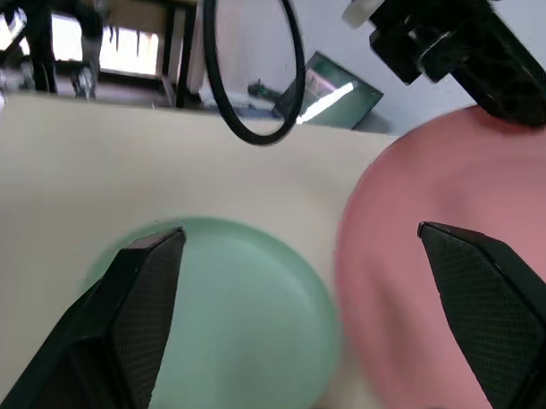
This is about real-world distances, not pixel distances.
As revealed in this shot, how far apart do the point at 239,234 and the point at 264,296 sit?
7.5cm

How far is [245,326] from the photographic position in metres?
0.276

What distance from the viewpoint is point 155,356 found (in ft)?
0.252

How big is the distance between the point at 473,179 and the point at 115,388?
0.197 meters

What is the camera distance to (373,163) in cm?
19.6

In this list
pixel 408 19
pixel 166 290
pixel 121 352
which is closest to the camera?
pixel 121 352

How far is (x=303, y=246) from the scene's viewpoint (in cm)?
37.0

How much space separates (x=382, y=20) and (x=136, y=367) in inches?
7.01

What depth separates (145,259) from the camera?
7.4 cm

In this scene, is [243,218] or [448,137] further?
[243,218]

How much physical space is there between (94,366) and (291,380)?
0.218 m

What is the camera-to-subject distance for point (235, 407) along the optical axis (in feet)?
0.733

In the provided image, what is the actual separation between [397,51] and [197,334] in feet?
0.732

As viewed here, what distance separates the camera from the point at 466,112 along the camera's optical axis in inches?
7.59

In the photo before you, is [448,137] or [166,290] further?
[448,137]

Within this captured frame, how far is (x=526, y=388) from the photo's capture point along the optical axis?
6.4 cm

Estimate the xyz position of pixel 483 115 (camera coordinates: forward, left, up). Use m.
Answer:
(0.190, -0.113, 0.048)

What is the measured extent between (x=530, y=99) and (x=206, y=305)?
245mm

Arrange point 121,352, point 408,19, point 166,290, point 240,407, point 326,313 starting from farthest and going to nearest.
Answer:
point 326,313 > point 240,407 > point 408,19 > point 166,290 > point 121,352

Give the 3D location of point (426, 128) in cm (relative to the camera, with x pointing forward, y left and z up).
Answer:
(19.8, -8.6, 4.3)

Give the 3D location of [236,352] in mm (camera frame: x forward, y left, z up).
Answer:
(256, 27, -108)

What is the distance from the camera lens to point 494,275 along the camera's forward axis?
2.85 inches

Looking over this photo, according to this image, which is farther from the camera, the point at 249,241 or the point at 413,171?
the point at 249,241
